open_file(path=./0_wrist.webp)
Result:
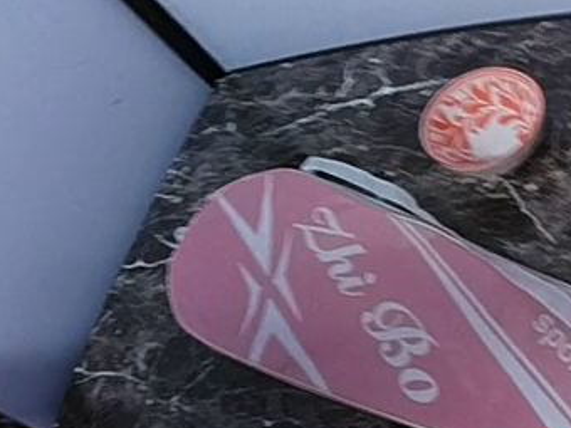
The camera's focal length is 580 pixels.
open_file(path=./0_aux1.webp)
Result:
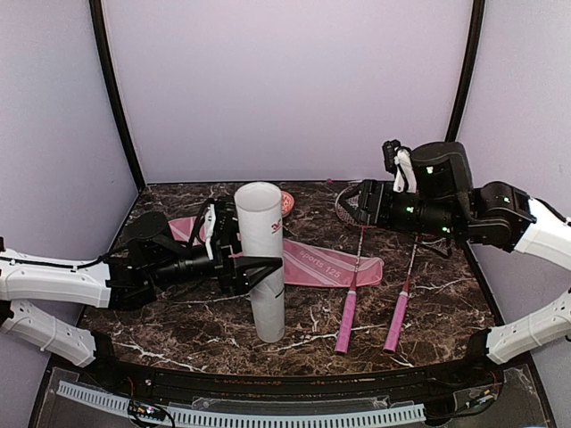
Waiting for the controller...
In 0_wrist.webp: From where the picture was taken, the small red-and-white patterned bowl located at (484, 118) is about 52.0 cm away.
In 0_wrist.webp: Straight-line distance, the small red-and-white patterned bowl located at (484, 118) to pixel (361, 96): 19.8 cm.
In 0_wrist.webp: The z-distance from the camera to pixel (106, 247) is 84.5 cm.
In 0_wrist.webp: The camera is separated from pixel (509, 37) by 59.1 cm.
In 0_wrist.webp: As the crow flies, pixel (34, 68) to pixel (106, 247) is 28.7 cm.
